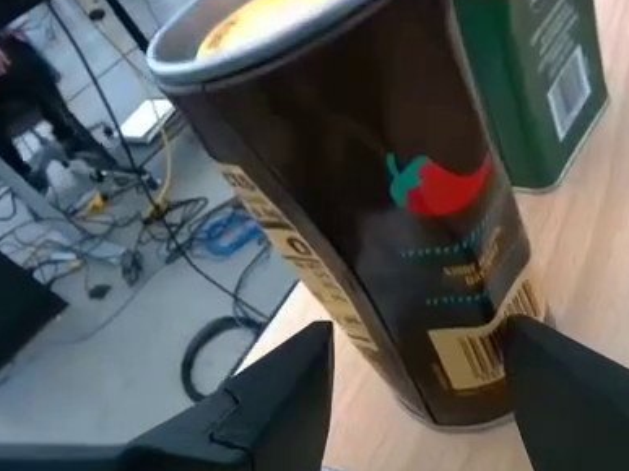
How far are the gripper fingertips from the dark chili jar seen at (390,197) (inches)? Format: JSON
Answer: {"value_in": 1.5}
